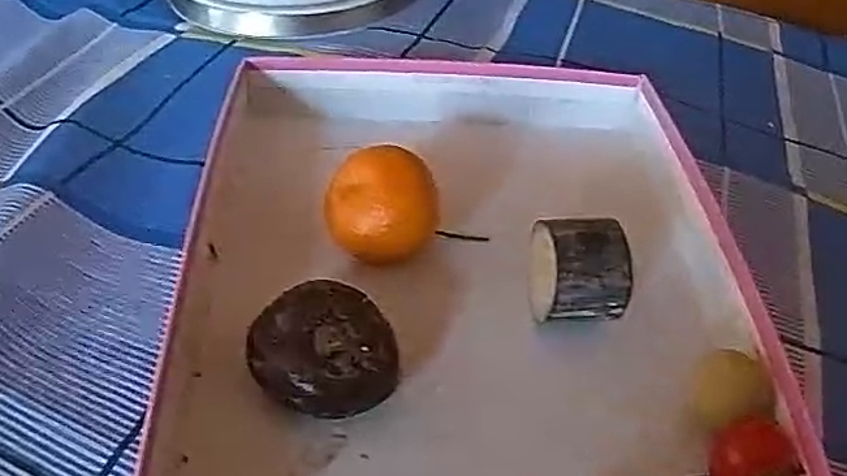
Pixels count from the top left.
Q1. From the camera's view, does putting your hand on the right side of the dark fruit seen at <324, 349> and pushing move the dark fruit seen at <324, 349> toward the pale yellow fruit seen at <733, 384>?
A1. no

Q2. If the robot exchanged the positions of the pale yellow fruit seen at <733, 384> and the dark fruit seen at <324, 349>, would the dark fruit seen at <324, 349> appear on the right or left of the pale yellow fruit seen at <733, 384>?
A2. right

